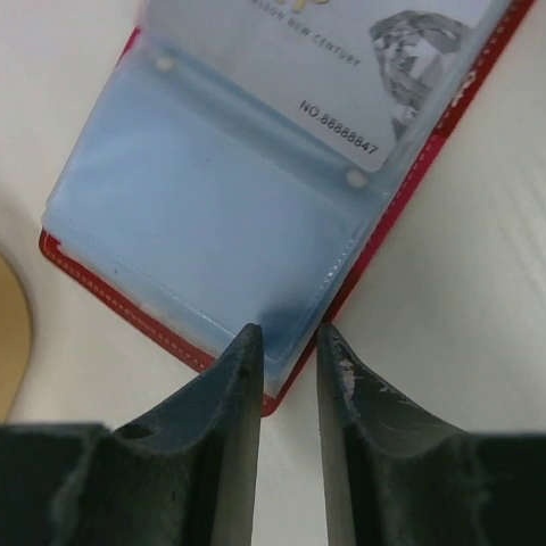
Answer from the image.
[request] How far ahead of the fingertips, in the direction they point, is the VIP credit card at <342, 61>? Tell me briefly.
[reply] Roughly 4.6 cm ahead of the tips.
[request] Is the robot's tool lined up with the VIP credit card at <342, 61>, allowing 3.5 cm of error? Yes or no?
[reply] No
